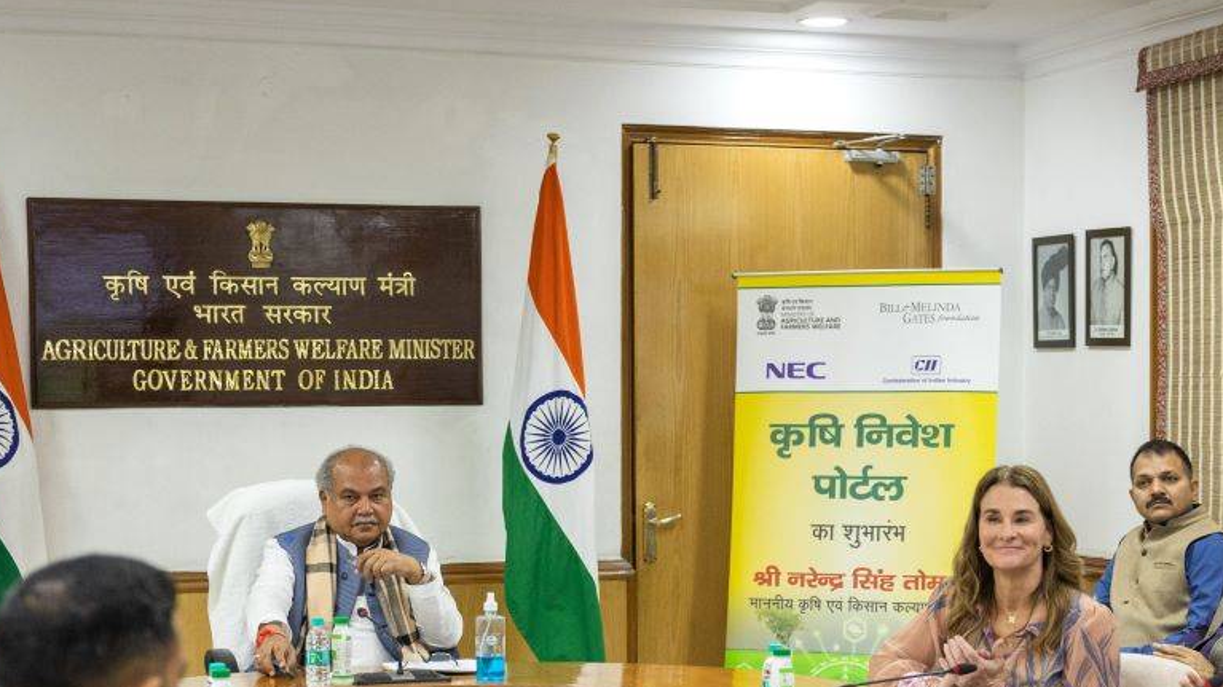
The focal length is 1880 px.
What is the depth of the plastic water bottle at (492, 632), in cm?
531.4
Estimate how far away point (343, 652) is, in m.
5.25
